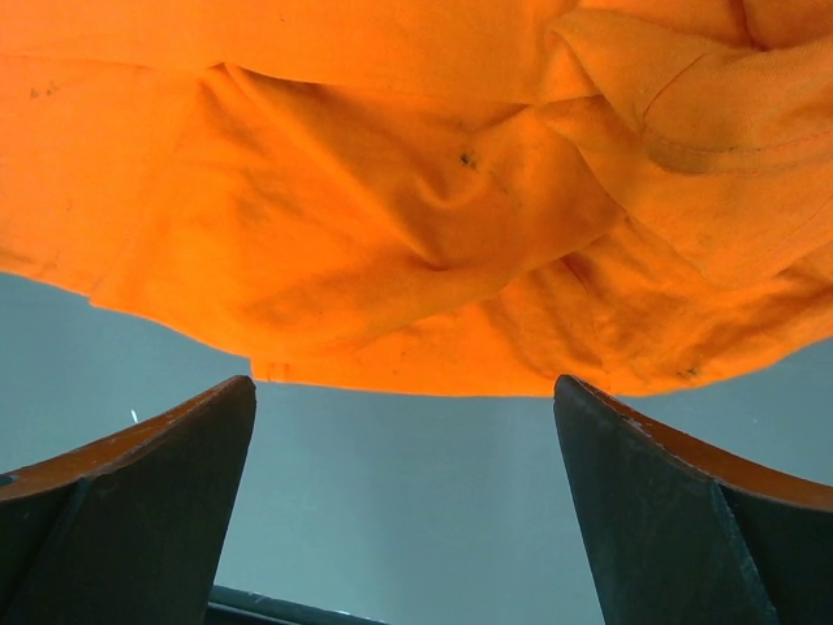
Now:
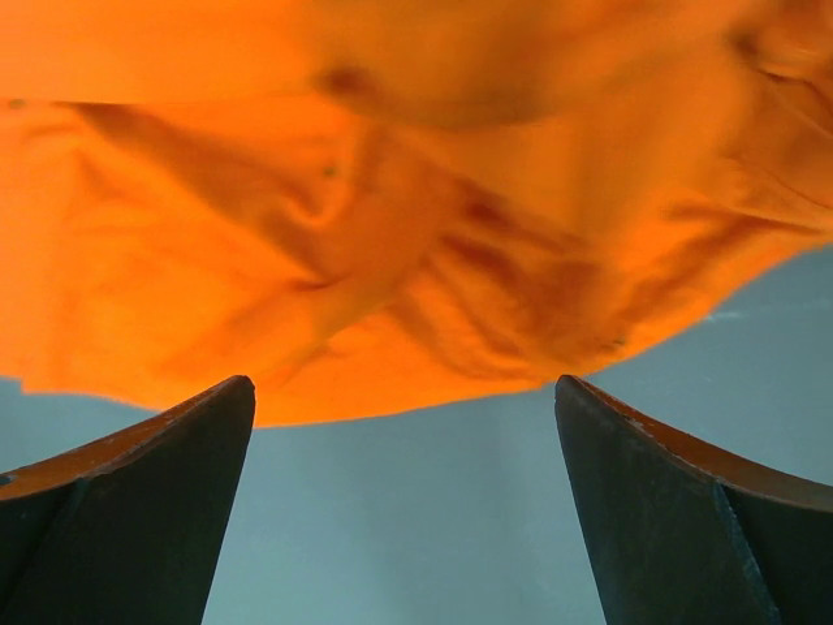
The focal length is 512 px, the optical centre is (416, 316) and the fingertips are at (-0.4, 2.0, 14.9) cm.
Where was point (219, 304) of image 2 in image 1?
[320, 262]
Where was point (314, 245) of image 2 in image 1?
[437, 228]
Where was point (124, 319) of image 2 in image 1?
[212, 256]
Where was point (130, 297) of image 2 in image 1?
[225, 236]
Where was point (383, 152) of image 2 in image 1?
[524, 158]
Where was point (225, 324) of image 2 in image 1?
[322, 283]
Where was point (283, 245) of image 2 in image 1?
[406, 221]
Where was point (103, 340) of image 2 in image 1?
[185, 272]
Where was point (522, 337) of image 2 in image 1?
[603, 350]
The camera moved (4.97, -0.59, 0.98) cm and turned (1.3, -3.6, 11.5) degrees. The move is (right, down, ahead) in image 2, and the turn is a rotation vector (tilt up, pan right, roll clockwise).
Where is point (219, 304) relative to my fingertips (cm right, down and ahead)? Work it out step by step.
Match in image 1: (320, 262)
Lens distortion: small
With the camera's turn undone = (320, 262) rotated by (-1.3, 3.6, -11.5) degrees = (345, 291)
Disparity in x = 345 - 219 = 126 px
Pixels from centre = 345 - 416 = -71 px
Depth = (focal length × move right - pixels from centre × move ahead) / disparity = (512 × 4.97 - (-71) × 0.98) / 126 = (2544.64 - (-69.58)) / 126 = 2614.22 / 126 = 20.7 cm
Right of the camera = (x - centre x) × depth / focal length = (219 - 416) × 20.7 / 512 = -8.0 cm
Down from the camera = (y - centre y) × depth / focal length = (304 - 316) × 20.7 / 512 = -0.5 cm
Offset = (right, down, depth) - fingertips = (-8.0, -0.5, 20.7) - (-0.4, 2.0, 14.9) = (-7.6, -2.5, 5.8) cm
Between the fingers? no
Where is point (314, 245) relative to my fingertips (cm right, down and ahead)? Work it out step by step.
Match in image 1: (437, 228)
Lens distortion: small
With the camera's turn undone = (437, 228) rotated by (-1.3, 3.6, -11.5) degrees = (452, 234)
Disparity in x = 452 - 314 = 138 px
Pixels from centre = 452 - 416 = 36 px
Depth = (focal length × move right - pixels from centre × move ahead) / disparity = (512 × 4.97 - 36 × 0.98) / 138 = (2544.64 - 35.28) / 138 = 2509.36 / 138 = 18.2 cm
Right of the camera = (x - centre x) × depth / focal length = (314 - 416) × 18.2 / 512 = -3.6 cm
Down from the camera = (y - centre y) × depth / focal length = (245 - 316) × 18.2 / 512 = -2.5 cm
Offset = (right, down, depth) - fingertips = (-3.6, -2.5, 18.2) - (-0.4, 2.0, 14.9) = (-3.2, -4.5, 3.3) cm
Between the fingers? no
